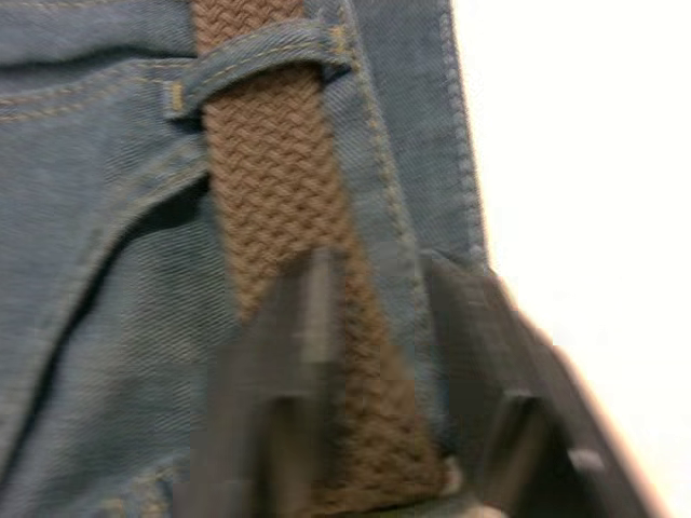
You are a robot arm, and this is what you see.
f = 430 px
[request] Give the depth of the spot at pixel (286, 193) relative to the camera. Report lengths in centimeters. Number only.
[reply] 10
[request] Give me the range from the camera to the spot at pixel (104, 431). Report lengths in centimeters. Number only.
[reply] 9
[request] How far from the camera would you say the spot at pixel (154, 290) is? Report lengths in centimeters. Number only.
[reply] 10
